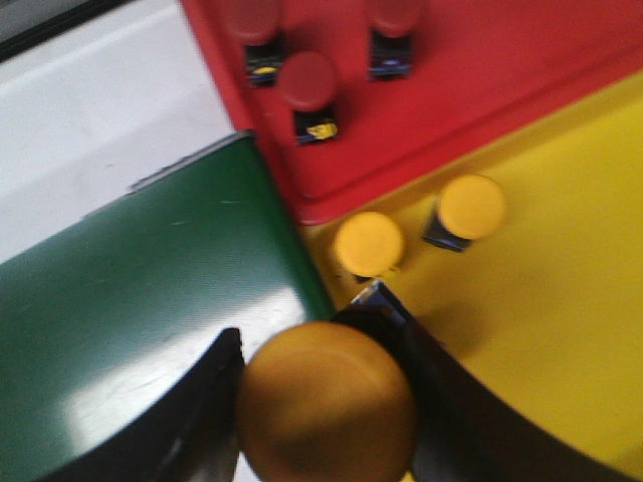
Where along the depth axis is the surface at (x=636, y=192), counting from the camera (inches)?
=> about 13.7 in
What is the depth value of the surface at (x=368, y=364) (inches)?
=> about 3.7 in
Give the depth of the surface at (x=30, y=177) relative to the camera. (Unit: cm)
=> about 37.7 cm
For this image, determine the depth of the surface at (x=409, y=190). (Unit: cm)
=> about 34.0 cm
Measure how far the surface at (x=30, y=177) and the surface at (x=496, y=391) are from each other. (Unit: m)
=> about 0.372 m
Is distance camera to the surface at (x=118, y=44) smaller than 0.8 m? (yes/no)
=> yes
